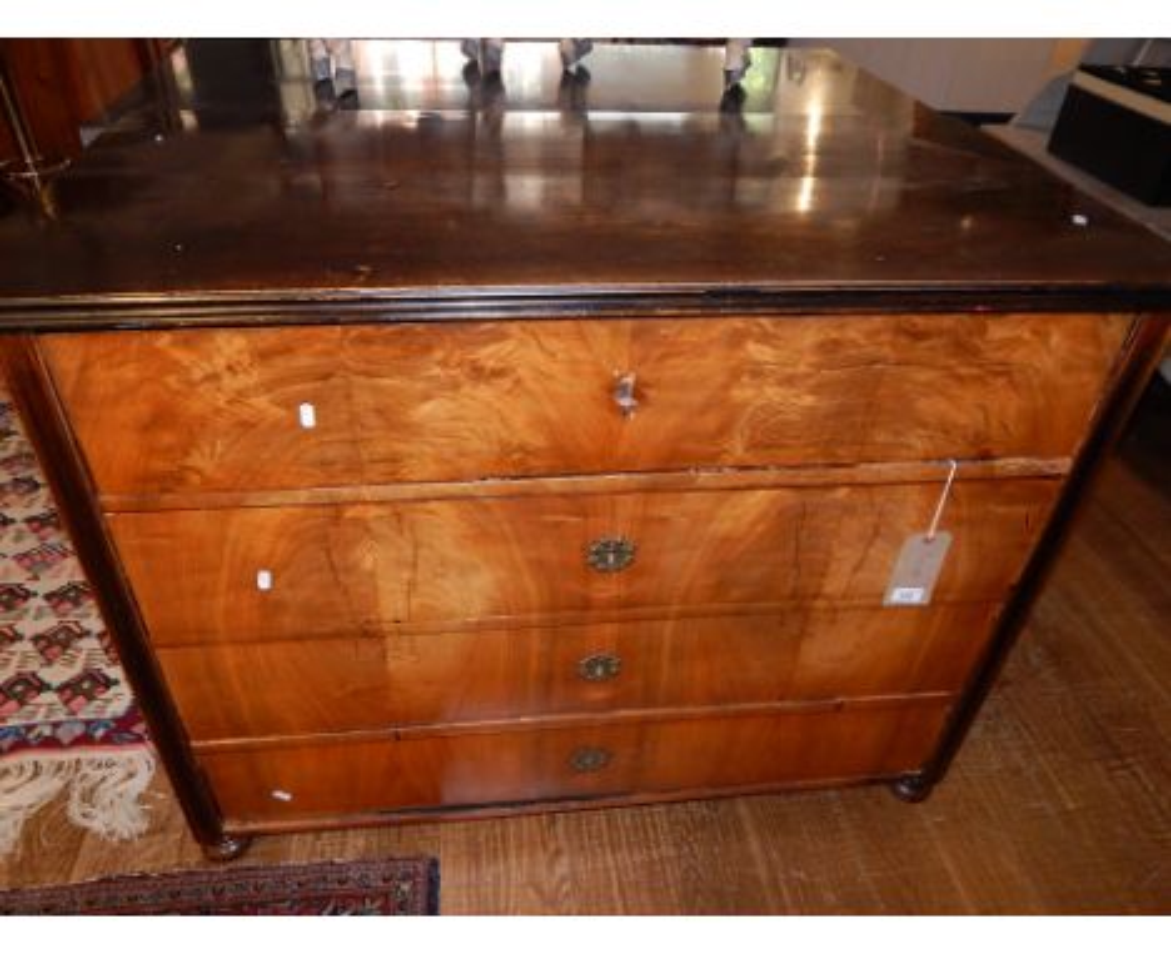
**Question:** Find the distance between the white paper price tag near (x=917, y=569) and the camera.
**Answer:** Roughly 1180 mm.

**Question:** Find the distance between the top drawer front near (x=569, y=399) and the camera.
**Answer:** Roughly 1001 mm.

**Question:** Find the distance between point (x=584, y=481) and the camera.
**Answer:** Roughly 1059 mm.

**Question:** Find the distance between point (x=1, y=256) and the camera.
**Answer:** Roughly 929 mm.

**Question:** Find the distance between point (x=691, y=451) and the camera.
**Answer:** Roughly 1054 mm.

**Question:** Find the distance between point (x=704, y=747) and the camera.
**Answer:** Roughly 1351 mm.

